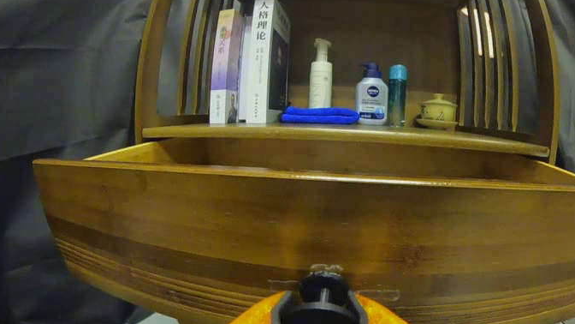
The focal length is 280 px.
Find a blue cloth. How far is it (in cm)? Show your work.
Location: (296, 116)
Opposite edges: (282, 114), (358, 117)
Size in pixels = √((358 - 282)² + (117 - 114)²) = 76 px
Real size ≈ 13.4 cm
Distance = focal length · real size / size in pixels = 280 · 13.4 / 76 = 49.4 cm
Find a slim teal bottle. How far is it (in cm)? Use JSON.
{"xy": [399, 73], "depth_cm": 50.3}
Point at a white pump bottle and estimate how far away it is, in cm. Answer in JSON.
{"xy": [323, 66], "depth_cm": 50.2}
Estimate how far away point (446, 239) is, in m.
0.142
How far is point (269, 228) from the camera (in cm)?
14.4
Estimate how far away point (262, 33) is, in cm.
39.1
